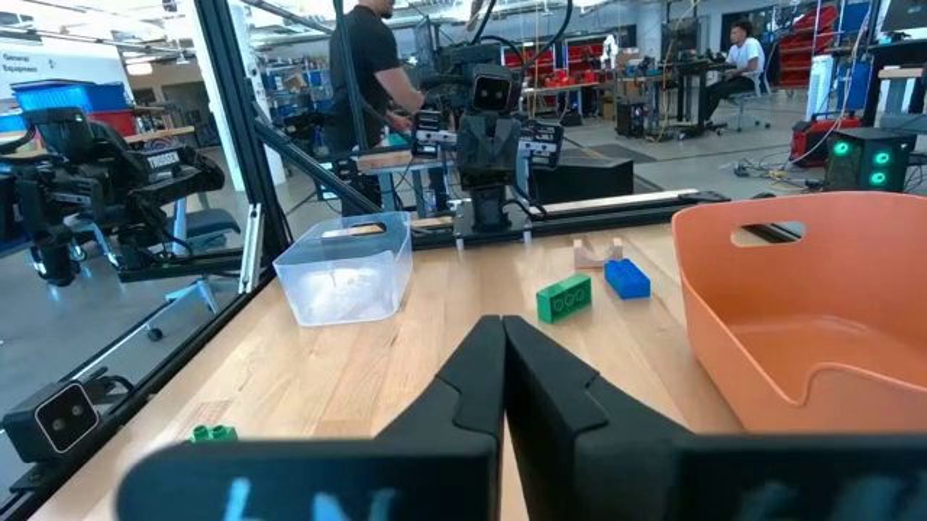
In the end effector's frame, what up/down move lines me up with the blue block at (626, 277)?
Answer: 14.9 cm down
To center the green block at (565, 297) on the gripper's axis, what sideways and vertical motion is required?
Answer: 9.6 cm to the right, 15.4 cm down
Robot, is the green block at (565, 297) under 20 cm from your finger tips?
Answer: no
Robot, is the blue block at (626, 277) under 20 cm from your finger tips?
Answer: no
